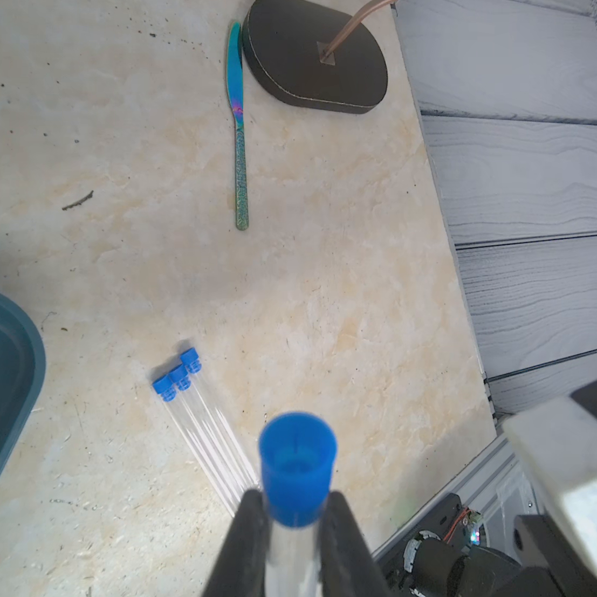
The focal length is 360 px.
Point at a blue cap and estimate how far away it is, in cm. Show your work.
Pixel: (296, 437)
Opposite edges: (261, 469), (331, 469)
Size in the image = 331 - 261 = 70 px
Physical size ≈ 1.4 cm
Depth = focal length · physical size / size in the image = 360 · 1.4 / 70 = 7.2 cm
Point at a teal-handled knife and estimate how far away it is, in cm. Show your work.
Pixel: (235, 98)
Opposite edges: (231, 24), (242, 230)
Size in the image = √((242 - 231)² + (230 - 24)²) = 206 px
Physical size ≈ 22.1 cm
Depth = focal length · physical size / size in the image = 360 · 22.1 / 206 = 38.6 cm
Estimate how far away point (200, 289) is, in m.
0.36
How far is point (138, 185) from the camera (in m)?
0.34
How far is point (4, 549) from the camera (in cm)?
26.2
